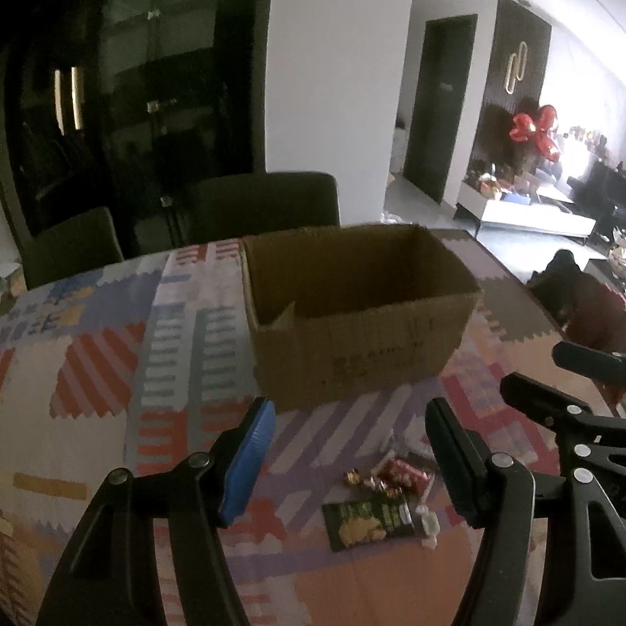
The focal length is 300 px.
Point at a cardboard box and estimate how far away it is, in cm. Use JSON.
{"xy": [330, 296], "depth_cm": 41.6}
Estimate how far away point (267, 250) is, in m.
0.330
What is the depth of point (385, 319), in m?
0.261
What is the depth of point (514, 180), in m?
2.146
